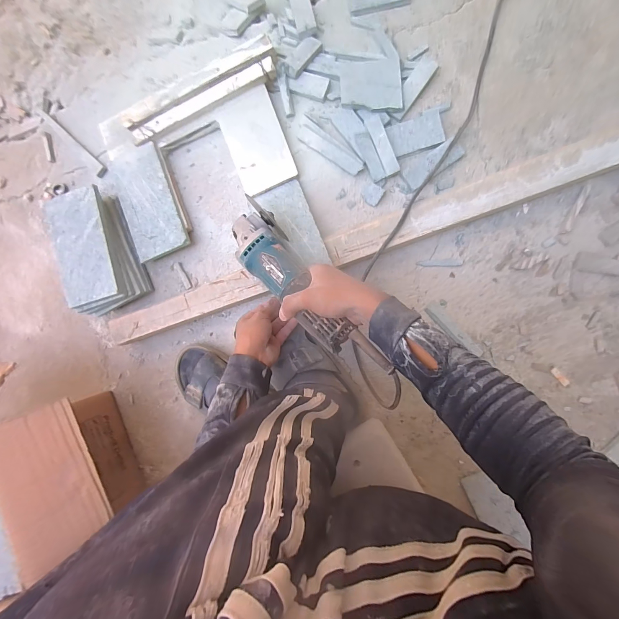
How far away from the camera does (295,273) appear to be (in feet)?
1.30

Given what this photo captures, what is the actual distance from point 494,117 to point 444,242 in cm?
21.6

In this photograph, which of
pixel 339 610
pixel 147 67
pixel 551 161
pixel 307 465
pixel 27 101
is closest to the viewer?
pixel 339 610

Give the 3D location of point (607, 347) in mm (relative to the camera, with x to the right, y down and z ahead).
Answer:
(471, 60, 473)

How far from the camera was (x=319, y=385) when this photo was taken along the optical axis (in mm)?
464

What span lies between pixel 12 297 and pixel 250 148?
1.956 feet

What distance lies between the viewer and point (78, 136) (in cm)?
59.8

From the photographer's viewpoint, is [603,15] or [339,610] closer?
[339,610]

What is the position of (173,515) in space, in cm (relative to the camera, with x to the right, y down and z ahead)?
(-7.5, 11.4, 16.6)

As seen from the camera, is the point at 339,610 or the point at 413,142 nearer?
the point at 339,610

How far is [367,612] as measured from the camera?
0.16 meters

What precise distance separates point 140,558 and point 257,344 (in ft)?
0.92

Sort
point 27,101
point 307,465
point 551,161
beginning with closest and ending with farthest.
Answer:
point 307,465 < point 551,161 < point 27,101

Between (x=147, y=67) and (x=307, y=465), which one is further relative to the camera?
(x=147, y=67)

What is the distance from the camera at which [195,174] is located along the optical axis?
569 mm

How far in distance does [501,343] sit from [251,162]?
1.732ft

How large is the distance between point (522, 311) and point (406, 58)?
46.8cm

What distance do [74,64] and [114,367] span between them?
697 mm

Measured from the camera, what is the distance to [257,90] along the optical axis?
1.726ft

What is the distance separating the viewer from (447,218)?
1.536 feet

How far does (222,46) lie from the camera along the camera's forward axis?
564 mm

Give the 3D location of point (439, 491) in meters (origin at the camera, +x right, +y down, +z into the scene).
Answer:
(0.219, 0.306, 0.503)

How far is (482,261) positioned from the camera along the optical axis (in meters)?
0.50
